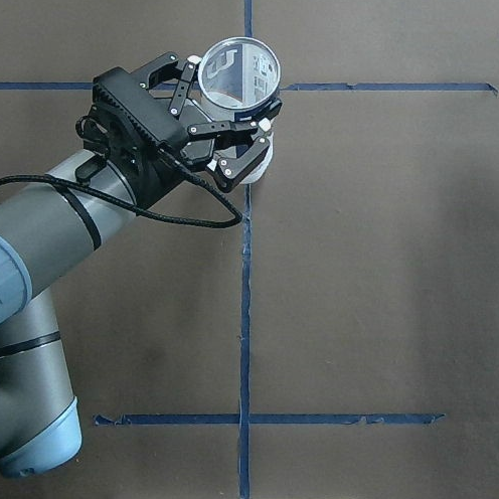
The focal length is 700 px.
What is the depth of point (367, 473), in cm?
73.7
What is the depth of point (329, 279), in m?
0.813
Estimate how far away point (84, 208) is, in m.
0.553
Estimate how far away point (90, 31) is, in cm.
92.7
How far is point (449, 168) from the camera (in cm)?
86.1
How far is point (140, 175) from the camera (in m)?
0.562
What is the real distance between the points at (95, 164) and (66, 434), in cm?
24.1
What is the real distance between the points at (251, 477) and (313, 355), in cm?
14.2
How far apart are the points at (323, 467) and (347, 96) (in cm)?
43.6
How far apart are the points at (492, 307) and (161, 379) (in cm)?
38.0
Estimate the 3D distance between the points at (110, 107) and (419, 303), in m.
0.443
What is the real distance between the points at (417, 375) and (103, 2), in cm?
61.4
